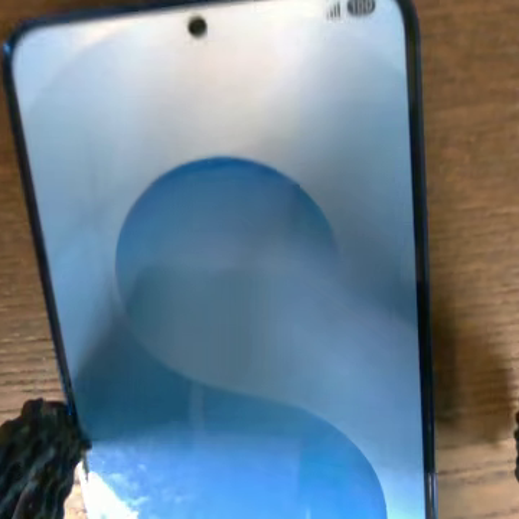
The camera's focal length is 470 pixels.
In camera coordinates, the phone at (218, 116) has a depth of eight centimetres.
In the tool frame, the phone at (218, 116)'s up/down displacement from the approach line is six centimetres up.
